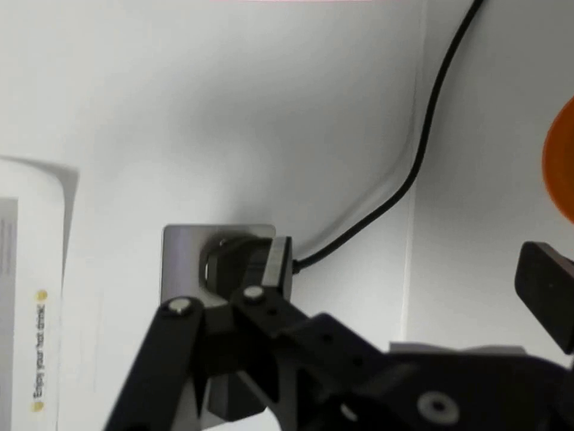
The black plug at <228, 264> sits 27.6 centimeters from the camera.
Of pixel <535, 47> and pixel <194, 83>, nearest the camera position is pixel <194, 83>.
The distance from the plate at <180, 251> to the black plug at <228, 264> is 3.3 centimeters.
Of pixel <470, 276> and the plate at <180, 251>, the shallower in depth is the plate at <180, 251>.
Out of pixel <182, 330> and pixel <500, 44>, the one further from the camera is pixel <500, 44>.
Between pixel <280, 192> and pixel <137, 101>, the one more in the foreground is pixel <137, 101>.
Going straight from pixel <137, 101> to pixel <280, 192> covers 12.0 centimeters.
